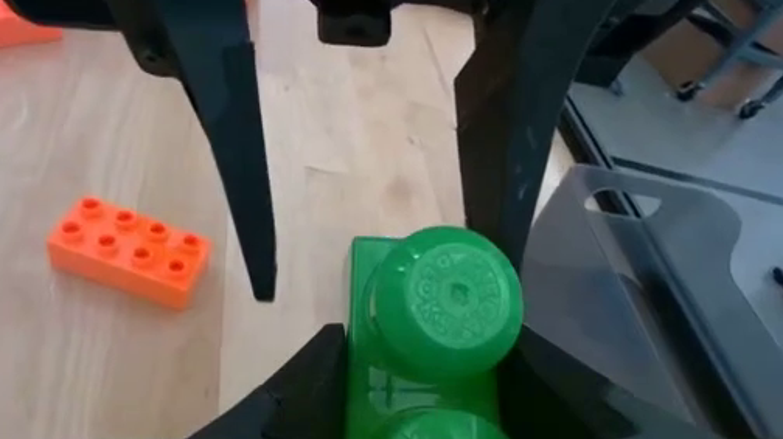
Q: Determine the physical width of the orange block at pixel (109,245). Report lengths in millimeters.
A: roughly 35 millimeters
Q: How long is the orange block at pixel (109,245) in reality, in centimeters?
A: Approximately 6.4 centimeters.
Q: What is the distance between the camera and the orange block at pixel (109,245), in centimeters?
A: The camera is 22.1 centimeters from the orange block at pixel (109,245).
